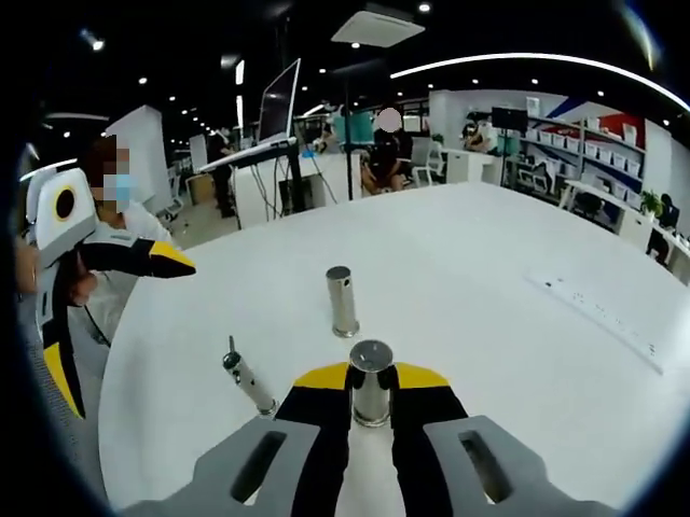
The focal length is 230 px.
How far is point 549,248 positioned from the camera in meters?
0.325

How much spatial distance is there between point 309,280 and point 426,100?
6164mm

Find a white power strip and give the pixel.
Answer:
[597,312]

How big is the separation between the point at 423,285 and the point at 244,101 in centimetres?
533.8

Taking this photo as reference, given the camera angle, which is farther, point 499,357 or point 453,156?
point 453,156

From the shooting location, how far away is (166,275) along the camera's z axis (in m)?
0.139

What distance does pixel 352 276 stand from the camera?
286 mm

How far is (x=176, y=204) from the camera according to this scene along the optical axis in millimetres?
3008

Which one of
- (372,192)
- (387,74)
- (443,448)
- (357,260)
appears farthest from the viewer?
(372,192)

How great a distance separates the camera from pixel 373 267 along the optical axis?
0.986 ft

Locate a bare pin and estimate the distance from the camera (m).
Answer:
(342,302), 0.182 m

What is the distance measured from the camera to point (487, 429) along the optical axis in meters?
0.045

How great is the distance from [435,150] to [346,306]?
3.481 m

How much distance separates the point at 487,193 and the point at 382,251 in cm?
56.4

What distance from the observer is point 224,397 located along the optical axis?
0.138 m

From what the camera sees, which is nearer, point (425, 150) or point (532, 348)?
point (532, 348)

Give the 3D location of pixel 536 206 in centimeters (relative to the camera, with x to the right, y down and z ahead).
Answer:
(58.0, -18.5, 56.8)

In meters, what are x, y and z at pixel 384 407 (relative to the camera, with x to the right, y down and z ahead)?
(0.015, 0.087, 0.116)

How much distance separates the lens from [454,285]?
0.844 ft
